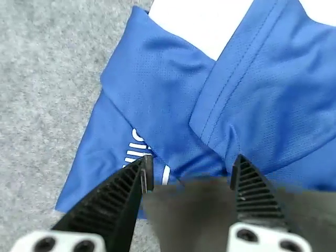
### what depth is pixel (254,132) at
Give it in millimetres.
158 mm

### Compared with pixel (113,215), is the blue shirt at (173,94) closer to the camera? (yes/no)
No

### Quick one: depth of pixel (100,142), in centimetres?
16.7 cm

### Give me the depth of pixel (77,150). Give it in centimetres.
16.9 cm

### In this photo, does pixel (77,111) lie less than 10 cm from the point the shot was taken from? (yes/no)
No

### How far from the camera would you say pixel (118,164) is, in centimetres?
16.5 cm

